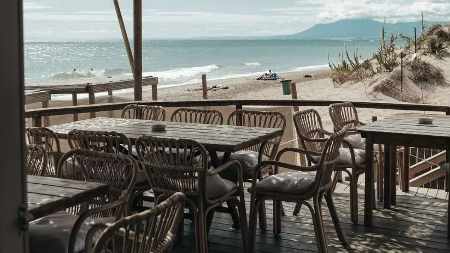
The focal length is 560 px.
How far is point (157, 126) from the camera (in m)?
4.219
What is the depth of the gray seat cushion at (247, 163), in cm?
430.1
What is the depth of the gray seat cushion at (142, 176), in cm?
384.4
